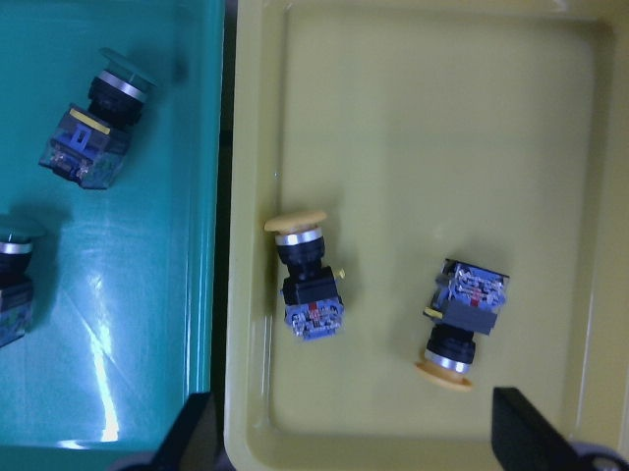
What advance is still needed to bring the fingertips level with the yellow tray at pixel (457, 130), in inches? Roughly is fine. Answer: 6 in
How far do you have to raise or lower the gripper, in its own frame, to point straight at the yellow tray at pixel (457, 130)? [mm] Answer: up by 110 mm
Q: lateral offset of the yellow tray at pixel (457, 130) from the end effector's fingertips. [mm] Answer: right by 79 mm
